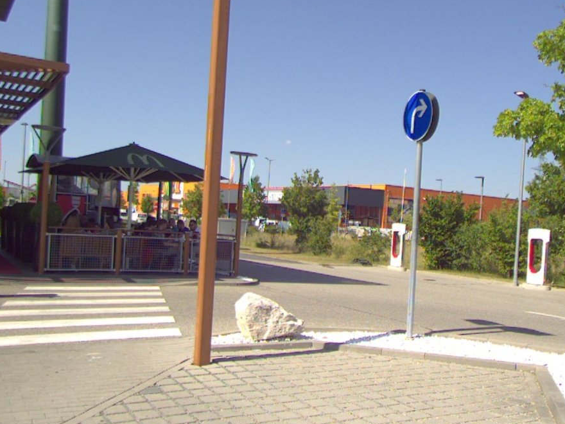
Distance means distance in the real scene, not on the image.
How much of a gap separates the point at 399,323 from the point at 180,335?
322 cm

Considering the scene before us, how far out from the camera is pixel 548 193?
26253 mm

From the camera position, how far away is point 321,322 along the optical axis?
28.7 feet

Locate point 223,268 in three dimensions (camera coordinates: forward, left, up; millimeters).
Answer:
(16577, 1527, -1443)

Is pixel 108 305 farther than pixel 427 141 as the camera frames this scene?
Yes

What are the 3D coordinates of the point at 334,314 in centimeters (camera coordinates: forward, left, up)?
(971, -81, -152)

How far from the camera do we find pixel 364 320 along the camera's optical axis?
9129 millimetres

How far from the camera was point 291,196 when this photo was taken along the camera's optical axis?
45612 millimetres

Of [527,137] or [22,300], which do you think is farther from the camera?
[22,300]

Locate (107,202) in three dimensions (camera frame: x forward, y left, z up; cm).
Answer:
(2563, 700, 33)

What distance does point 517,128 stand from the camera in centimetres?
515

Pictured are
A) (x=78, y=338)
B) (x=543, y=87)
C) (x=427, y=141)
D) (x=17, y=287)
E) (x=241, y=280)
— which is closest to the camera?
(x=543, y=87)

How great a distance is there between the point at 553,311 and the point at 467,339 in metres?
5.11

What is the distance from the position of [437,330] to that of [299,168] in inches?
1553

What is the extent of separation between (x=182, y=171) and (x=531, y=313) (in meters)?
9.85

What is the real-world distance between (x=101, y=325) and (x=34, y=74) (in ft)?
23.4

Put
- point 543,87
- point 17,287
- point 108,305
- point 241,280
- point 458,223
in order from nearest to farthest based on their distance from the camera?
point 543,87
point 108,305
point 17,287
point 241,280
point 458,223

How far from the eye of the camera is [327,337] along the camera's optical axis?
7.55 metres

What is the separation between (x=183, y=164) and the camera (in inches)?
611

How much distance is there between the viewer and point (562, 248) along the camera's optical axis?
21.0 m

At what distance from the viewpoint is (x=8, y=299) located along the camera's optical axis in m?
9.84

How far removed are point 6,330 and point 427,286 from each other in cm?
1127

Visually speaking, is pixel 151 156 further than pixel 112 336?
Yes
